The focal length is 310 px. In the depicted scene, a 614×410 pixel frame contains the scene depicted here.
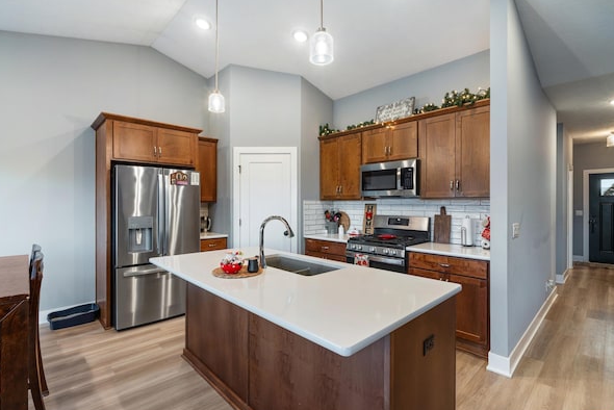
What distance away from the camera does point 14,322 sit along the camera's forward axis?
1476 mm

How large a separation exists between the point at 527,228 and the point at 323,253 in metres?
2.22

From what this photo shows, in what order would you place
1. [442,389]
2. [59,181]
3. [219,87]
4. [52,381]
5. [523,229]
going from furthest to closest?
[219,87], [59,181], [523,229], [52,381], [442,389]

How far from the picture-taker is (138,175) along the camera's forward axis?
332cm

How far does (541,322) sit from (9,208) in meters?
5.75

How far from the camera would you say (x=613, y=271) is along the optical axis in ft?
18.9

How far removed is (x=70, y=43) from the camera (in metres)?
3.59

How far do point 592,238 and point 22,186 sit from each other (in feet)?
31.3

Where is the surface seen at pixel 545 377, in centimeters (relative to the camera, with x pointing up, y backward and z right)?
(-129, -232, 179)

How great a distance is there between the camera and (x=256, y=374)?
1841 millimetres

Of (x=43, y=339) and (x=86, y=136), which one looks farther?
(x=86, y=136)

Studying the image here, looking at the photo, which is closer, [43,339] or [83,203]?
[43,339]

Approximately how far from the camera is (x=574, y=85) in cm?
338

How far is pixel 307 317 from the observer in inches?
46.7

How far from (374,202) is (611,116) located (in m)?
3.57

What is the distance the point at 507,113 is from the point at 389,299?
1818 mm

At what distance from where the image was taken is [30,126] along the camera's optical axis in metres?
3.37

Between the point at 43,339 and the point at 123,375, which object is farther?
the point at 43,339

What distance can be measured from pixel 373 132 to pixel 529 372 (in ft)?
9.18

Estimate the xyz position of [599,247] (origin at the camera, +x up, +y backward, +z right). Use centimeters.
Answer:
(-87, -639, 600)

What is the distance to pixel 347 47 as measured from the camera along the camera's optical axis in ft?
11.8

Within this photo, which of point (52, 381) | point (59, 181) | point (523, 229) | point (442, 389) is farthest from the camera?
point (59, 181)

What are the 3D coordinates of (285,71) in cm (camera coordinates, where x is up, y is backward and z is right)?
(181, -427, -29)
